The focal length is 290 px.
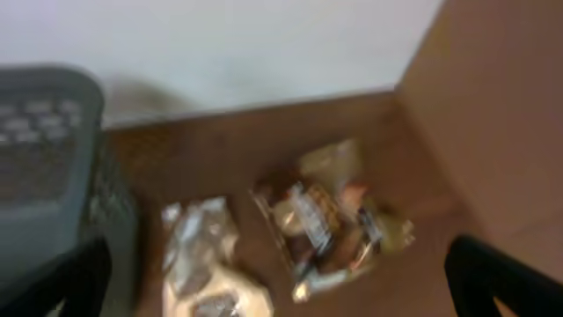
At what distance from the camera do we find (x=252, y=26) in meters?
0.51

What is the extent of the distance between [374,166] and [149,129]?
1.601ft

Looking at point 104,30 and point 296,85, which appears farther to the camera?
point 296,85

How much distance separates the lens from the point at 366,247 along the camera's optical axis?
42.5cm

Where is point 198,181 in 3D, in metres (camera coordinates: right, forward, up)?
(-0.157, 0.558, -0.048)

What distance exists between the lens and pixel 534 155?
0.44 m

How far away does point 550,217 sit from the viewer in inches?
16.93

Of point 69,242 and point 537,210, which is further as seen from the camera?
point 537,210

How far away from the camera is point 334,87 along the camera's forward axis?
0.69m

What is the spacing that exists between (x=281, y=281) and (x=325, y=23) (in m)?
0.47

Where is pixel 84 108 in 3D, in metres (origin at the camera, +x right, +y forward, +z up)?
(-0.198, 0.289, 0.050)

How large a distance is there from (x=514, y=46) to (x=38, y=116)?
26.71 inches

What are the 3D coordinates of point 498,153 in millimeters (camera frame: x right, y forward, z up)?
(383, 493, 6)

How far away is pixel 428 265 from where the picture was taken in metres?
0.50

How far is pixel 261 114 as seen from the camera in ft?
2.18

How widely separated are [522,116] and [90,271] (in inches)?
22.71

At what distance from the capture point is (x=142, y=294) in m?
0.44

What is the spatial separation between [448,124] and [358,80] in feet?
0.73

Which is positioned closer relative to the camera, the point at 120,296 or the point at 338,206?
the point at 120,296

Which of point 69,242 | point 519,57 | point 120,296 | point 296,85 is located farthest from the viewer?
point 296,85

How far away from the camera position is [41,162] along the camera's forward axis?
0.41 meters

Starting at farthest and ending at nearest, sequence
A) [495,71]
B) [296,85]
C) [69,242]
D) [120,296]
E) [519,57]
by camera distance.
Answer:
[296,85] > [495,71] > [519,57] > [120,296] > [69,242]

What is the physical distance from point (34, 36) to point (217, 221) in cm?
40.4
